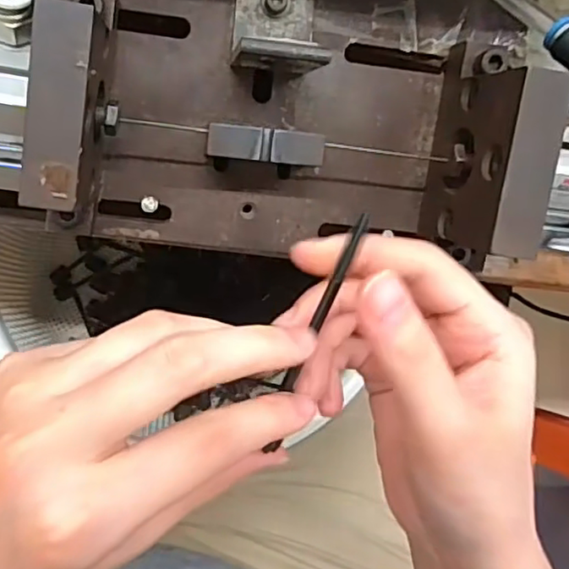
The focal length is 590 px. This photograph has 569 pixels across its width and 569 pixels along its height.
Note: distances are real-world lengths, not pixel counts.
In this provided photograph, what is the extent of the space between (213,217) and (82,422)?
5.80 inches

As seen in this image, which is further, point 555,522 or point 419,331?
point 555,522

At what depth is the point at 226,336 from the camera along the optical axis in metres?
0.174

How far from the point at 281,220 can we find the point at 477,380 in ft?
0.399

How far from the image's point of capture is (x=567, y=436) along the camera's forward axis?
2.995 ft

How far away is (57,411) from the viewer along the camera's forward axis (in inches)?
6.05

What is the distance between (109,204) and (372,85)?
0.137m

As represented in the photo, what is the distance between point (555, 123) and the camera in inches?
8.92

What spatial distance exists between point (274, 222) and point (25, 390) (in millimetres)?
153

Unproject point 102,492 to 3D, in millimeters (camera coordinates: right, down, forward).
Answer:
(-47, 52, 150)

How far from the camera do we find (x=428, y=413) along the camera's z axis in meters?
0.189

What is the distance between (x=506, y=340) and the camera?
209 millimetres

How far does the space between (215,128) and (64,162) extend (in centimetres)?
6.8

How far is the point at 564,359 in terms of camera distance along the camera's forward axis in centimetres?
95.4

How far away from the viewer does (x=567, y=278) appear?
0.345 meters

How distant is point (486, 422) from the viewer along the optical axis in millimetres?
199

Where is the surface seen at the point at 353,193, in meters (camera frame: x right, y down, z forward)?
(0.032, -0.045, 0.291)

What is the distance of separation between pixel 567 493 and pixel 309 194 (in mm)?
1092

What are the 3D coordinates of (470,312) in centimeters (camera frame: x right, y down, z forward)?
(6.2, 0.9, 21.0)
